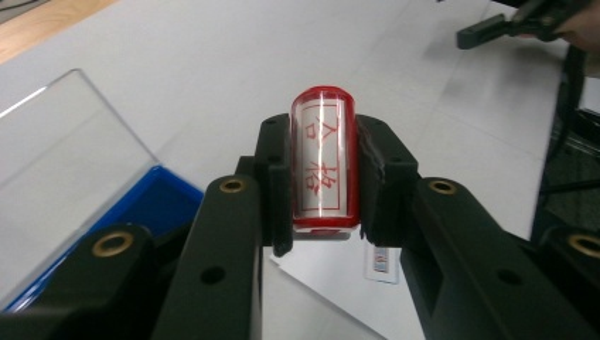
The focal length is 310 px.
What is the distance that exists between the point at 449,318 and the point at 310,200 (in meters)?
0.050

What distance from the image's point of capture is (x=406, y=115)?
11.95 inches

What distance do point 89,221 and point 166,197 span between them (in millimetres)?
60

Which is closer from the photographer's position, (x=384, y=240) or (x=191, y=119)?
(x=384, y=240)

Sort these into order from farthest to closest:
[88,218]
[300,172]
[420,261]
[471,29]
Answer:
1. [471,29]
2. [88,218]
3. [300,172]
4. [420,261]

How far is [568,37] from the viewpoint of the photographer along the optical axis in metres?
0.336

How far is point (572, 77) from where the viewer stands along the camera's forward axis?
38.6 cm

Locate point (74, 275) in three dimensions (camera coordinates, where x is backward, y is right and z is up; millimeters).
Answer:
(-53, -40, -18)

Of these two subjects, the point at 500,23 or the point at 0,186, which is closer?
the point at 0,186

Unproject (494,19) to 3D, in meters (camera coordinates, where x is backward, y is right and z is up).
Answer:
(-0.278, 0.178, 0.138)

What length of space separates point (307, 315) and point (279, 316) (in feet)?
0.062

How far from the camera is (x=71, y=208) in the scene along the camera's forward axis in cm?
23.1

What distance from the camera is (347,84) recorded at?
12.64 inches

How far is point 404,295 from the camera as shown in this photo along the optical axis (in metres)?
0.212

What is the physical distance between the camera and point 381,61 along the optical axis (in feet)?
1.133

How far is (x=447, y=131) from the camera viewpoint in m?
0.297

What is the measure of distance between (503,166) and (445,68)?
0.132 metres

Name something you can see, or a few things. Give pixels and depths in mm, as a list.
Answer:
- cylindrical stamp [321, 160]: 101 mm
